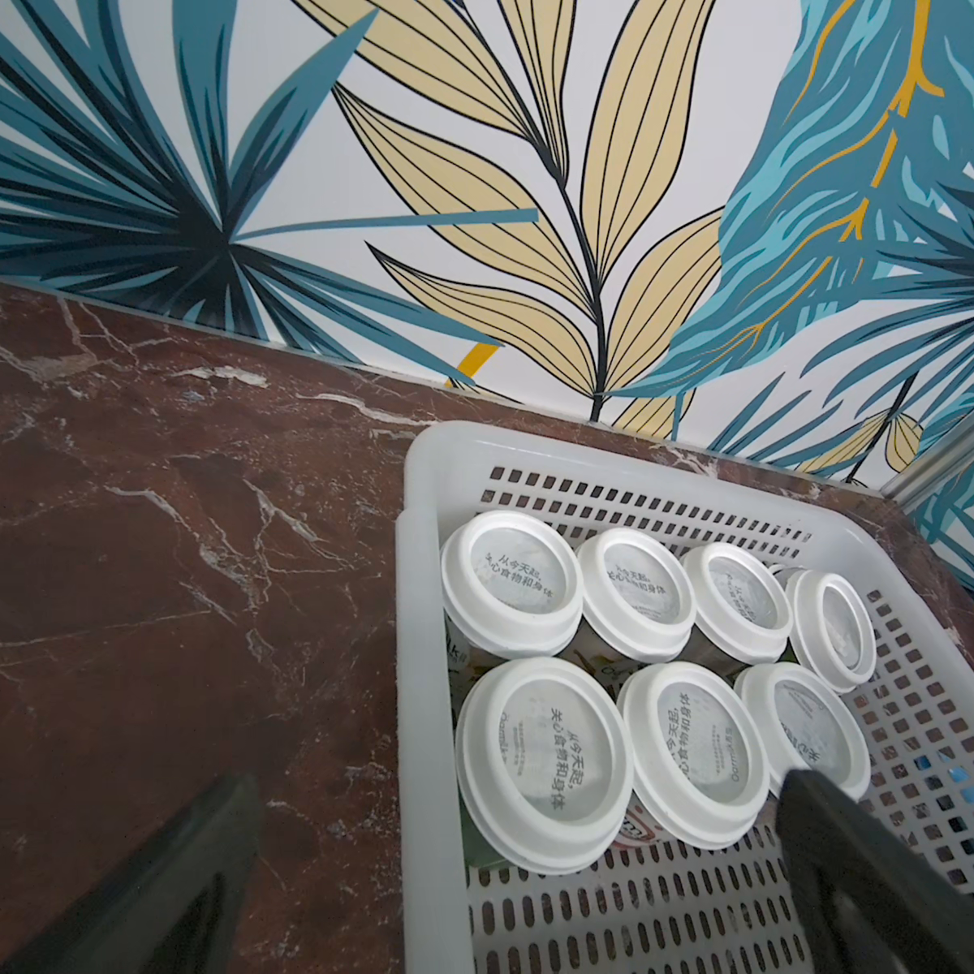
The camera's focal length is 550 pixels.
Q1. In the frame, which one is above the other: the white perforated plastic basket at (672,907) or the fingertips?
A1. the fingertips

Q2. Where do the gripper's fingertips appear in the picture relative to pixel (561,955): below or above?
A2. above

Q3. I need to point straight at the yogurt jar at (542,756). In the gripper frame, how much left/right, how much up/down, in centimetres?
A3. 1.0 centimetres right; 9.5 centimetres down

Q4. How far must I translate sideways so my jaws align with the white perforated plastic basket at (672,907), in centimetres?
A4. 7.6 centimetres right

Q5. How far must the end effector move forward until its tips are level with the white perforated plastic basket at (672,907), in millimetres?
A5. 89 millimetres

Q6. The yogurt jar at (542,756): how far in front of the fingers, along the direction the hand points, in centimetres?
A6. 8.2 centimetres

